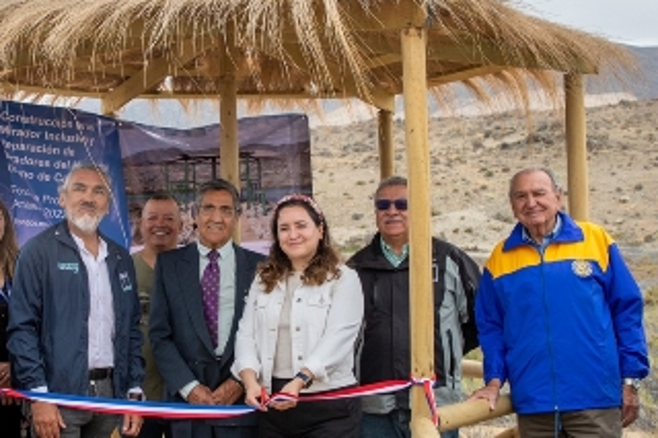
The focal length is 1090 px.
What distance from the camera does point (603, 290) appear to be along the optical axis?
501 cm

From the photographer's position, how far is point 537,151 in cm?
4202

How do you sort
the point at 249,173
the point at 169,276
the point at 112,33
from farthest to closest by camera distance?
the point at 249,173 → the point at 169,276 → the point at 112,33

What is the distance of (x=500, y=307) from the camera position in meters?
5.12

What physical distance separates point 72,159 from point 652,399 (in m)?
6.94

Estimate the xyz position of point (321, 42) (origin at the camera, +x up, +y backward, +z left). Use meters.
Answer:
(0.81, -5.04, 0.04)

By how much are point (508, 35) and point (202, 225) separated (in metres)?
1.66

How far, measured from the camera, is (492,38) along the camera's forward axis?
17.1ft

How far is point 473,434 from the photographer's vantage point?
10.1 metres

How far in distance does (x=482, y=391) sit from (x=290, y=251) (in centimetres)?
110

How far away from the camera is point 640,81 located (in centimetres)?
608

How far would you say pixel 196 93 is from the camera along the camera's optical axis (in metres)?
7.39

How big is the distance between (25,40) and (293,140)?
267cm

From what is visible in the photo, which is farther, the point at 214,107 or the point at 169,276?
the point at 214,107

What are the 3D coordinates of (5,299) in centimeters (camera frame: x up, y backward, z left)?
(-38, -508, 155)

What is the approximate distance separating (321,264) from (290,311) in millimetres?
250

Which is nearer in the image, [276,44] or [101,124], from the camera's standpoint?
[276,44]

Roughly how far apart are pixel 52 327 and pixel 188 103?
2.96m

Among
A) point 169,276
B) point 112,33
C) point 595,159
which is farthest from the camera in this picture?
point 595,159

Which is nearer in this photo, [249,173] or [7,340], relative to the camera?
[7,340]

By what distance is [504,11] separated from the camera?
4746 mm

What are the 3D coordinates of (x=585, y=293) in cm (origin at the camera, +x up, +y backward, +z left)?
(-32, -488, -110)

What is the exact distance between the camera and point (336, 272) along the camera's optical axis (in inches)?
191
